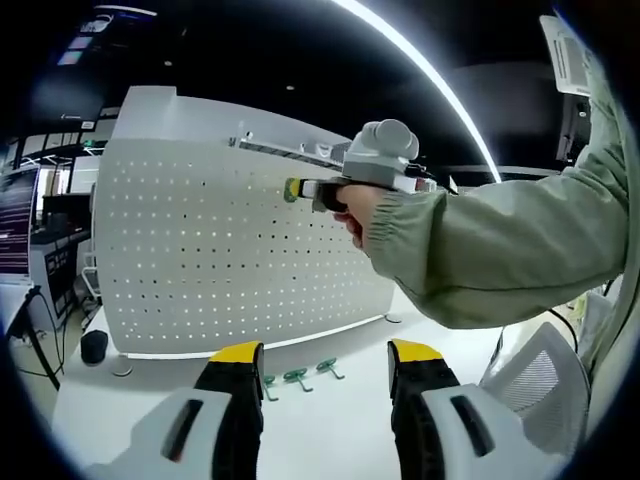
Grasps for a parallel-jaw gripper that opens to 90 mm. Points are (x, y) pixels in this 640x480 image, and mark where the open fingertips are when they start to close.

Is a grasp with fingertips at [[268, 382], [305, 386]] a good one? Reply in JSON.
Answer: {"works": false, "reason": "slips"}

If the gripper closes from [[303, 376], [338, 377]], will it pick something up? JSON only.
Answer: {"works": false, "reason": "finger_hits_object"}

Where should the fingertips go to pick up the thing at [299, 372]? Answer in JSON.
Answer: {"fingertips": [[275, 375], [311, 379]]}

